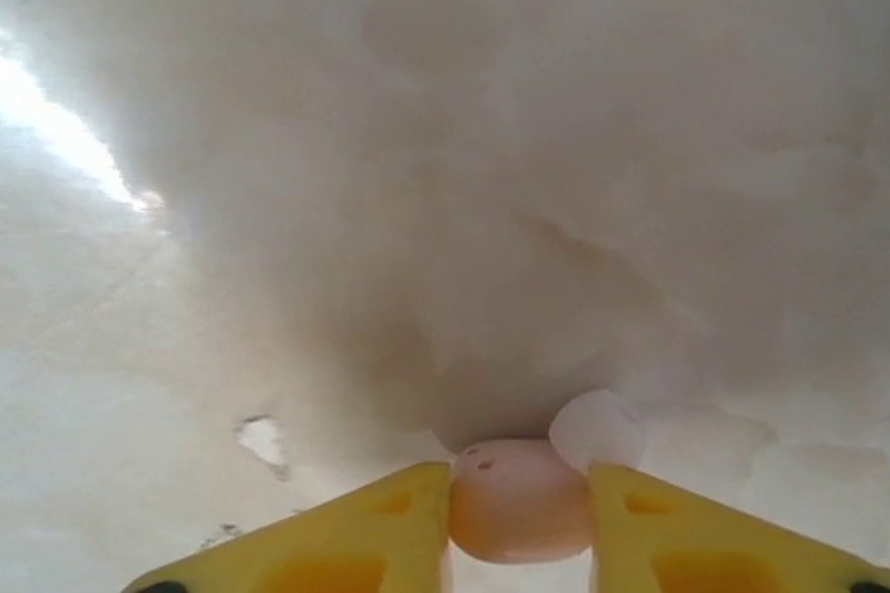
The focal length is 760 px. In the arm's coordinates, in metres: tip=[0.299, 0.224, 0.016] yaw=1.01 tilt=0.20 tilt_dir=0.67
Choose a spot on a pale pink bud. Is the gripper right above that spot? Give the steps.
Pale pink bud: pixel (517, 509)
Going straight down, the gripper lands at: (522, 502)
Offset right in the picture ≈ -0.002 m
Offset up in the picture ≈ 0.003 m
Picture right, in the arm's axes = (cos(yaw), sin(yaw)) = (cos(1.01), sin(1.01)) = (0.532, 0.847)
Picture up, in the arm's axes = (-sin(yaw), cos(yaw)) = (-0.847, 0.532)
Move = offset right × picture right + offset up × picture up = -0.002 × (0.532, 0.847) + 0.003 × (-0.847, 0.532) = (-0.004, 0.000) m
Target = tip + move = (0.299, 0.224) + (-0.004, 0.000) = (0.295, 0.224) m
Length of the move = √((-0.004)² + 0.000²) = 0.004 m
Lined up (within 0.02 m)? 0.004 < 0.02, so yes
